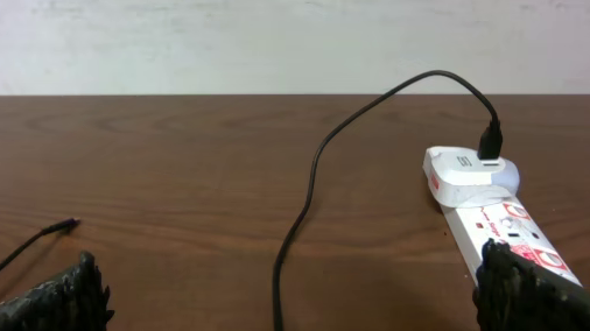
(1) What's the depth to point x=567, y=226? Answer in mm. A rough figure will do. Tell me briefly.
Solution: Depth: 351 mm.
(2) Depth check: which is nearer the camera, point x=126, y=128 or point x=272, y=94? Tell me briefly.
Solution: Point x=126, y=128, I think.
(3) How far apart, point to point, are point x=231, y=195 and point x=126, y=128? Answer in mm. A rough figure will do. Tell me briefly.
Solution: About 238 mm.
